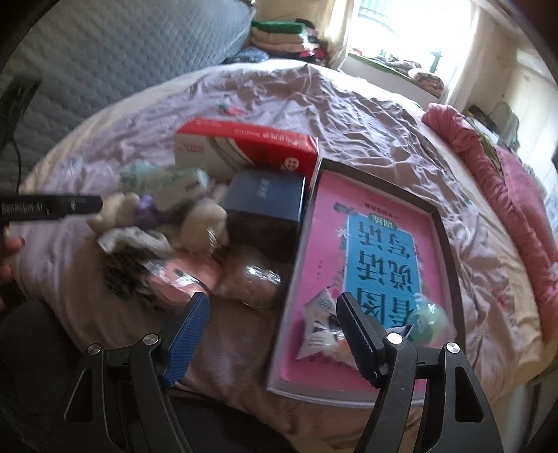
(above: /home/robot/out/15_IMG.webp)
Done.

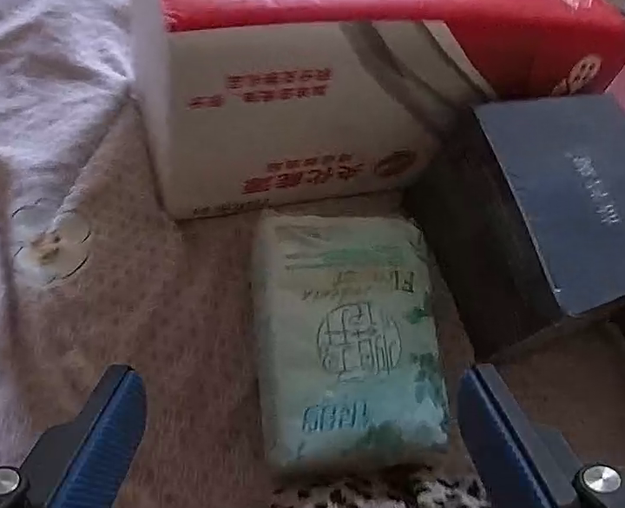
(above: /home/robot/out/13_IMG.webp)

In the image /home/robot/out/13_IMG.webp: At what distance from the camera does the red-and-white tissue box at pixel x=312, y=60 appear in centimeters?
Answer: 13.1
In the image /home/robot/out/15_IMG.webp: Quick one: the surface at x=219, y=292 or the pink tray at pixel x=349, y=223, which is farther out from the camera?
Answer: pink tray at pixel x=349, y=223
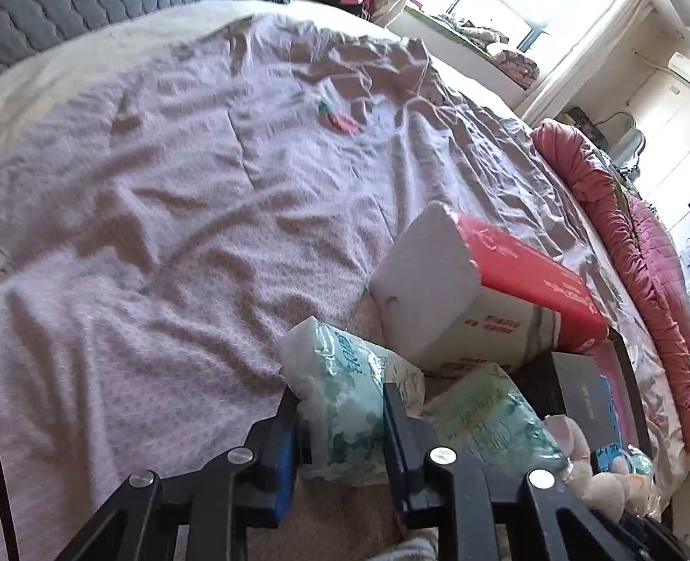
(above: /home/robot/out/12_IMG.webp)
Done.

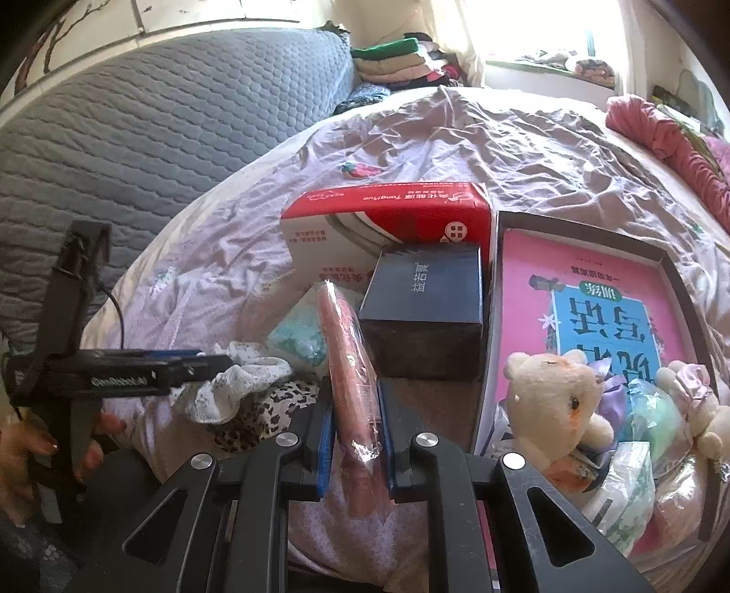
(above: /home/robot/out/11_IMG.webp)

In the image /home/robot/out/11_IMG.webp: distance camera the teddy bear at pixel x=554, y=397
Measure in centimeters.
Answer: 9.9
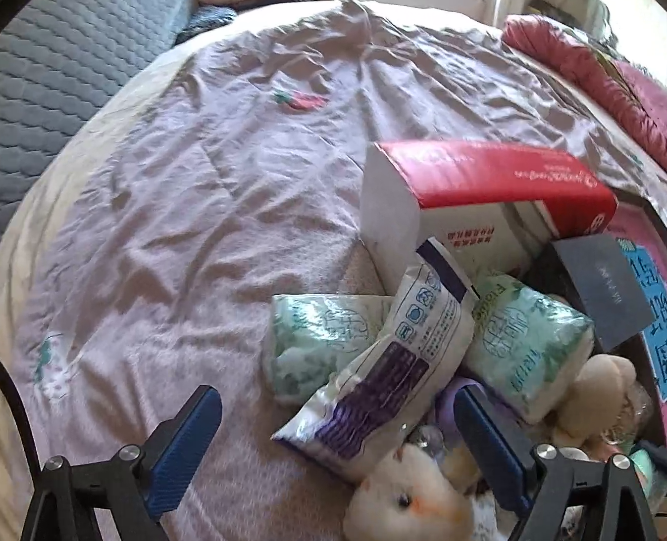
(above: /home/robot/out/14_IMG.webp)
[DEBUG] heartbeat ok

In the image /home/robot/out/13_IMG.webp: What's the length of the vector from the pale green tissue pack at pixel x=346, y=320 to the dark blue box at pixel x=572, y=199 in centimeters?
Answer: 7.9
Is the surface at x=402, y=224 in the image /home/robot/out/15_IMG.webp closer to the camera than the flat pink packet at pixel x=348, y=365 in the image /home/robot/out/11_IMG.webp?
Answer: no
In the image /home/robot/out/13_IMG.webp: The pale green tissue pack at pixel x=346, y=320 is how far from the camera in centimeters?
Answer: 14.9
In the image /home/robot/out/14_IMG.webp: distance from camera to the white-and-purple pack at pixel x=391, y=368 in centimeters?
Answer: 11.0
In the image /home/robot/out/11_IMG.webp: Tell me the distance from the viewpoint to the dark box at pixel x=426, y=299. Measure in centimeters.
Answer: 16.3
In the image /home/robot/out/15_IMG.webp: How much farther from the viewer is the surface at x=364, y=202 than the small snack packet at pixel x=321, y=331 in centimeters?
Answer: 14.0
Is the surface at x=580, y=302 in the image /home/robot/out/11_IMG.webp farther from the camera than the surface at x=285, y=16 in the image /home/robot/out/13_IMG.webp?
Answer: yes
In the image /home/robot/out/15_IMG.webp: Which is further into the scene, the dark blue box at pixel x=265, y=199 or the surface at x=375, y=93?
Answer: surface at x=375, y=93
